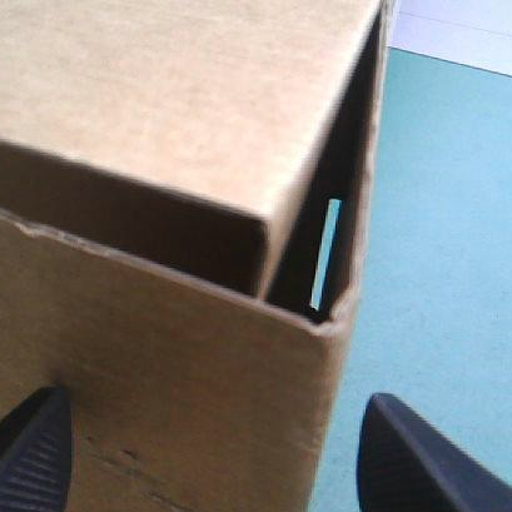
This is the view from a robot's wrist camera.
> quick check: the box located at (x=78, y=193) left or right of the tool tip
Should be left.
